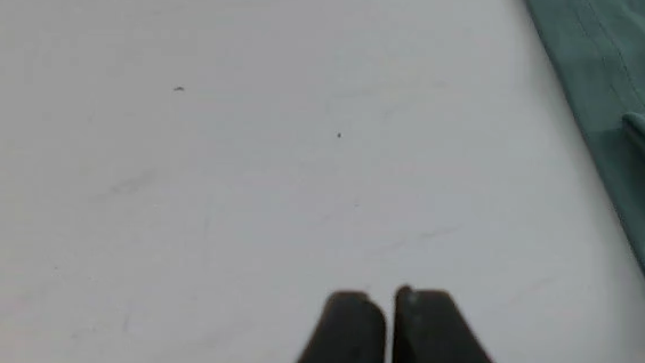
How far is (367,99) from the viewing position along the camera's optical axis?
34.7 centimetres

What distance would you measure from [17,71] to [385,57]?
0.462ft

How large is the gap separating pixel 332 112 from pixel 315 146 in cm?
1.7

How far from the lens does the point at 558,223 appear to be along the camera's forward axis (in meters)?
0.29

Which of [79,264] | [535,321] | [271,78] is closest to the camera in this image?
[535,321]

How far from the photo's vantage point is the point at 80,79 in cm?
38.3

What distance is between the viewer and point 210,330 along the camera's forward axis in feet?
0.94

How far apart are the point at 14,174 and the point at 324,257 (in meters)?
0.12

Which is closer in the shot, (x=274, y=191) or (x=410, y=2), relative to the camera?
(x=274, y=191)

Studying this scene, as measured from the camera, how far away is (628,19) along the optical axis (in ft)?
1.16

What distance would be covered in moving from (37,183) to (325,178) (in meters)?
0.10

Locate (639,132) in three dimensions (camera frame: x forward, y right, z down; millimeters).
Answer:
(302, 94, -14)

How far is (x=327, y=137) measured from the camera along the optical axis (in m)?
0.34

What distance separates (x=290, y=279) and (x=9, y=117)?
13.9cm

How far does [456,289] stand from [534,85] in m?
0.09

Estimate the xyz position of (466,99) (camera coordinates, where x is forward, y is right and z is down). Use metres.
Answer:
(0.338, 0.048, -0.027)

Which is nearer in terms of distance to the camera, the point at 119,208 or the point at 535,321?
the point at 535,321

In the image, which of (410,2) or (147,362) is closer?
(147,362)

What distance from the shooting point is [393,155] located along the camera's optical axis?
32.6cm

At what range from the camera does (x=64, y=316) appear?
0.986 ft

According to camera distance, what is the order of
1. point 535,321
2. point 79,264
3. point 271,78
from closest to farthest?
1. point 535,321
2. point 79,264
3. point 271,78

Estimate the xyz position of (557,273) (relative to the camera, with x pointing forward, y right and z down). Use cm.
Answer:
(28.1, 6.4, 2.5)

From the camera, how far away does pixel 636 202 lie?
293 mm
